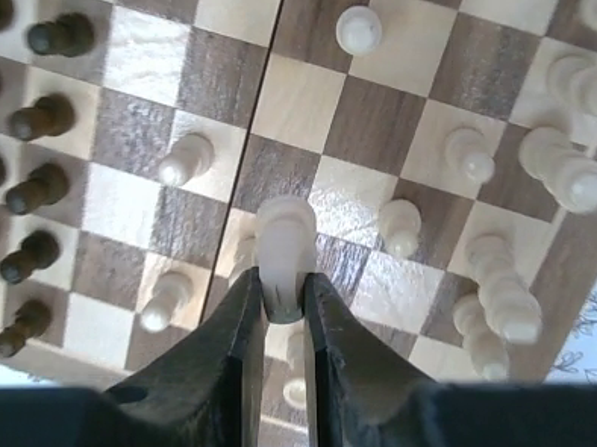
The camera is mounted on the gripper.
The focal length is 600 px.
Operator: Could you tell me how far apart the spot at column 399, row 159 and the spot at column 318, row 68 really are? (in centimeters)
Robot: Roughly 4.4 cm.
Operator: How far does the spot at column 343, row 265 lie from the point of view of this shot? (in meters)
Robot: Roughly 0.237 m.
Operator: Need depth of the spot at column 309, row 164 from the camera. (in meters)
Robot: That's 0.223 m.
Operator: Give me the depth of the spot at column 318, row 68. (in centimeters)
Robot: Roughly 21.0 cm from the viewpoint.
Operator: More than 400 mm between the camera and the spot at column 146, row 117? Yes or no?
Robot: No
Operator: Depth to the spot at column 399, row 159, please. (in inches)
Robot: Depth: 8.6 in.
